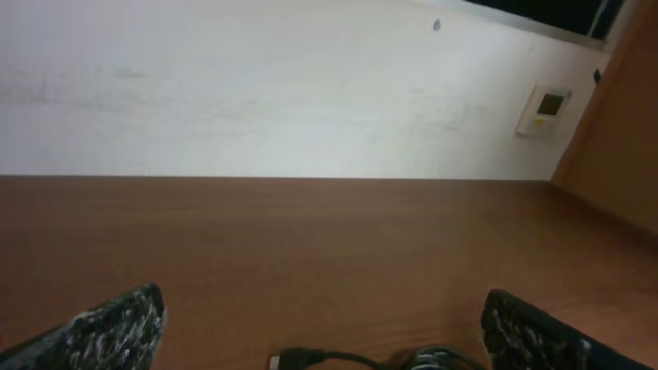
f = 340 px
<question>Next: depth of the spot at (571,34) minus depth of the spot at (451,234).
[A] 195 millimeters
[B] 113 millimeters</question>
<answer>A</answer>
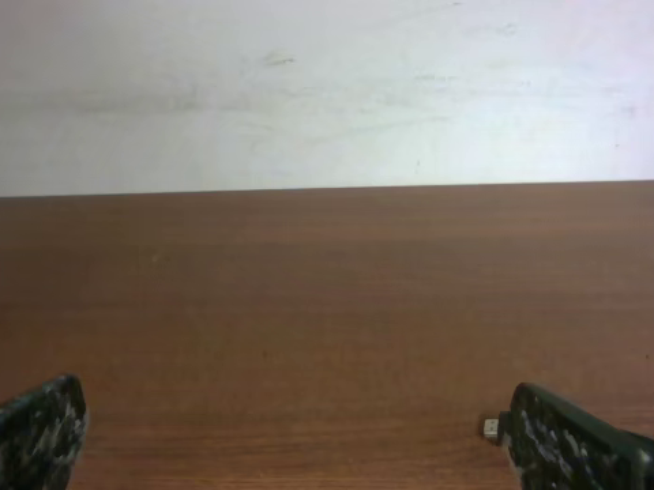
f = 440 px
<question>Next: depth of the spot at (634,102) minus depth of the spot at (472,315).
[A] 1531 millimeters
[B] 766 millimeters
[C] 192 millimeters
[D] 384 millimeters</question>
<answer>C</answer>
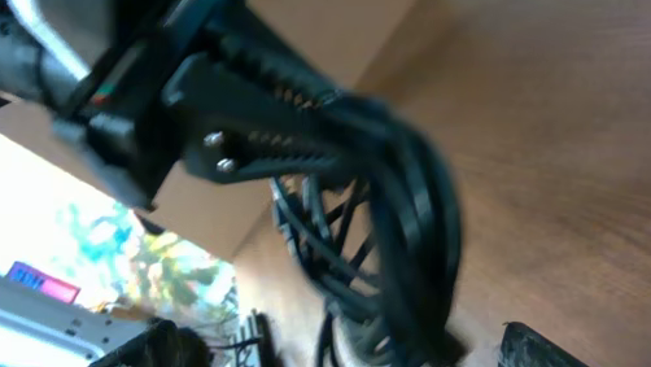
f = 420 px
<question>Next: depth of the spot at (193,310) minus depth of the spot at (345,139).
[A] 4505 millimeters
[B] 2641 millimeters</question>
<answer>B</answer>
